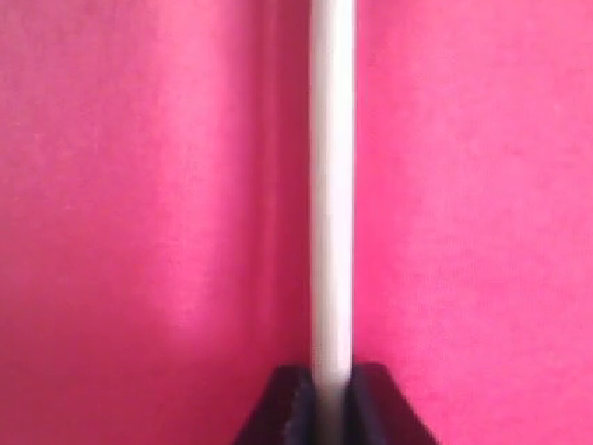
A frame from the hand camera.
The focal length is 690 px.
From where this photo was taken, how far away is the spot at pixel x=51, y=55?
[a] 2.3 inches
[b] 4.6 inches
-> b
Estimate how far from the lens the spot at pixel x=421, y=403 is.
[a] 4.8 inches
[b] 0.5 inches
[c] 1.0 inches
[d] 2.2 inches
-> a
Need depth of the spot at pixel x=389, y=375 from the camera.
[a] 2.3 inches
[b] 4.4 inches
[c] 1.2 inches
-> b
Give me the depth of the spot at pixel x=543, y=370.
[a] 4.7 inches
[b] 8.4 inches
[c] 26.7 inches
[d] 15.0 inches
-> a
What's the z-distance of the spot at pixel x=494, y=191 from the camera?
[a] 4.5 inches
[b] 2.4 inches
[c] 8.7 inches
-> a
